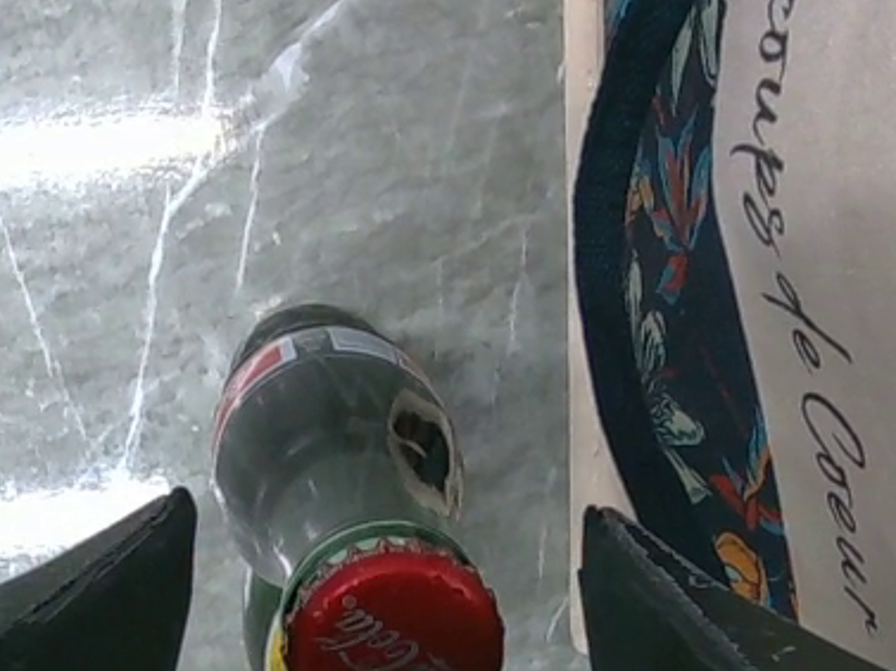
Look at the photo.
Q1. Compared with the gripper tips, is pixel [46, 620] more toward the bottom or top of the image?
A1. bottom

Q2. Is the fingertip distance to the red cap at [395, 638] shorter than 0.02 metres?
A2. no

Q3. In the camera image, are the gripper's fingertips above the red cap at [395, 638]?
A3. yes

